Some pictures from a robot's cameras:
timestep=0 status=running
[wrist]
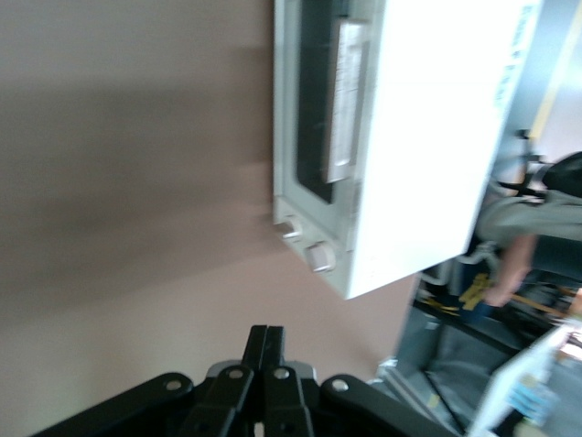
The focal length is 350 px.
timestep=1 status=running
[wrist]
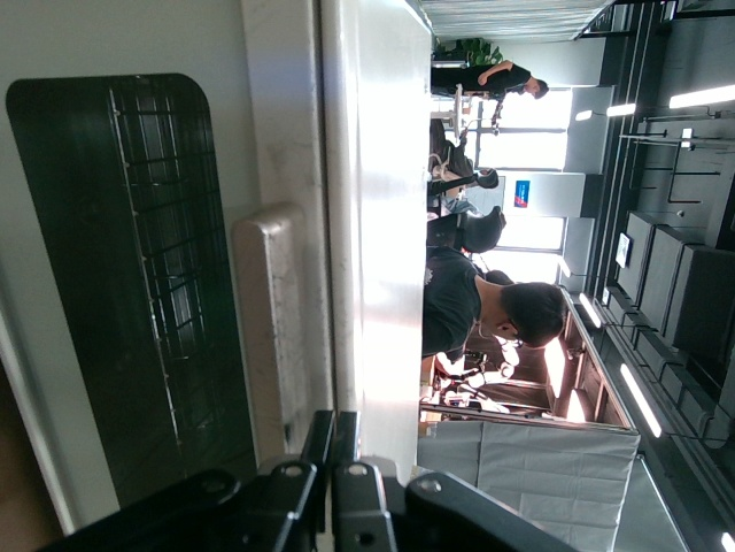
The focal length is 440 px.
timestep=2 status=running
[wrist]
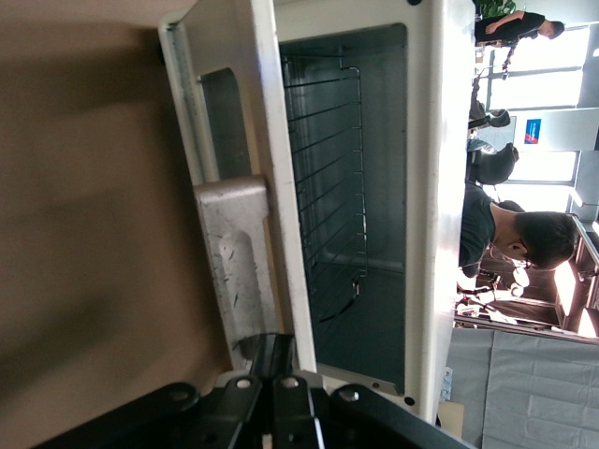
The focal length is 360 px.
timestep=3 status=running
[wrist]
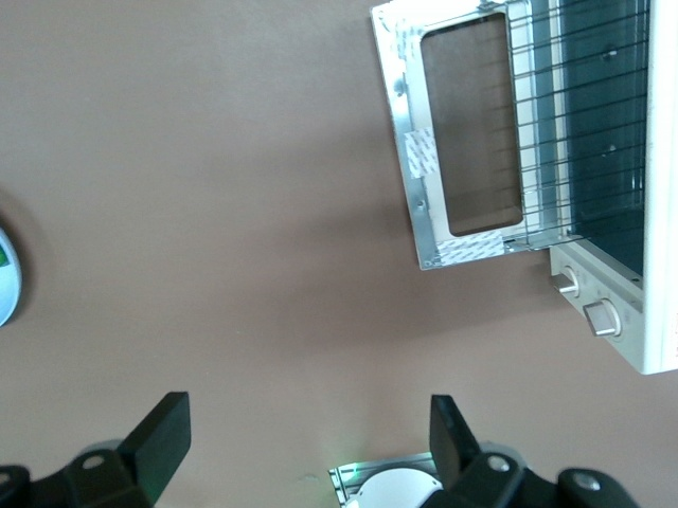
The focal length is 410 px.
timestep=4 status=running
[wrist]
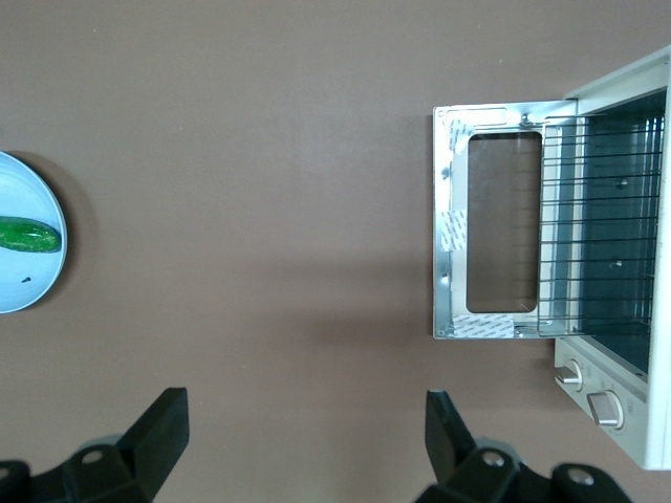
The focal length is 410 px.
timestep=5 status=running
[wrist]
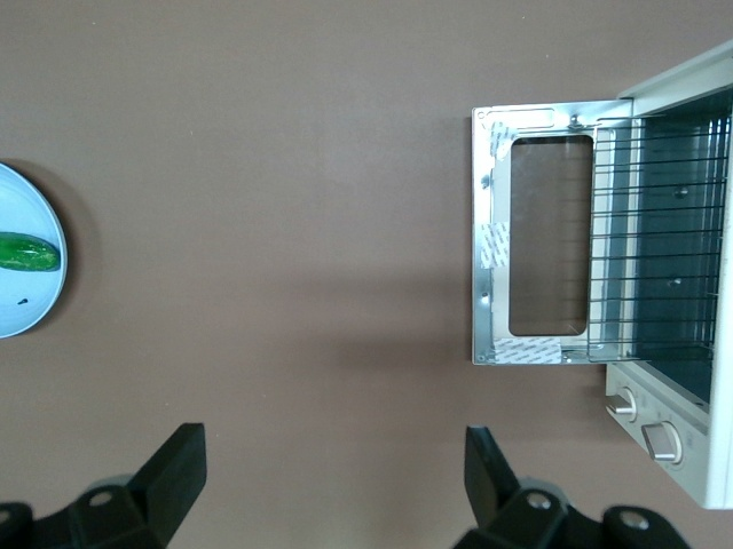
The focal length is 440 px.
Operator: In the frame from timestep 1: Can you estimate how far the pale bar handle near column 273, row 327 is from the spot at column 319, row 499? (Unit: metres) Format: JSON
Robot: {"value_m": 0.051}
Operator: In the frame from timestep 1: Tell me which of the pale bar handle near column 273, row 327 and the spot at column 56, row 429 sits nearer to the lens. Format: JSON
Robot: {"value": "pale bar handle near column 273, row 327"}
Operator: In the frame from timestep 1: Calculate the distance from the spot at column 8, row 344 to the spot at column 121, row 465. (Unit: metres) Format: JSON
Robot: {"value_m": 0.094}
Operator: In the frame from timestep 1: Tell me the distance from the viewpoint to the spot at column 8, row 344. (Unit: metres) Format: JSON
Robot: {"value_m": 0.212}
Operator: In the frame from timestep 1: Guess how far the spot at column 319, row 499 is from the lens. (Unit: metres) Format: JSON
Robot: {"value_m": 0.117}
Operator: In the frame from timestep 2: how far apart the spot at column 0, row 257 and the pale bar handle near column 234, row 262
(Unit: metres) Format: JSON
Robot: {"value_m": 0.135}
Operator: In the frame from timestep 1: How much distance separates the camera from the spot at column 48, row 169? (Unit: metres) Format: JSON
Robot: {"value_m": 0.201}
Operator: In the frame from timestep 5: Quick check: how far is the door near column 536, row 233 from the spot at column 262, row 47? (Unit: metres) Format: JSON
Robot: {"value_m": 0.384}
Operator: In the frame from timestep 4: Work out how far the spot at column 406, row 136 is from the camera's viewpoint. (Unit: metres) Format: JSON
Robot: {"value_m": 0.519}
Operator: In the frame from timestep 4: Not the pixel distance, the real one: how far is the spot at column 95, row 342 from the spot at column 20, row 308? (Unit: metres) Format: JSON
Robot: {"value_m": 0.107}
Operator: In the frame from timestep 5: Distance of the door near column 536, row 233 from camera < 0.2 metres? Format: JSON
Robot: {"value": false}
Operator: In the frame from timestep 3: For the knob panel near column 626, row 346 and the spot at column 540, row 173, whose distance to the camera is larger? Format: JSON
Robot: {"value": "spot at column 540, row 173"}
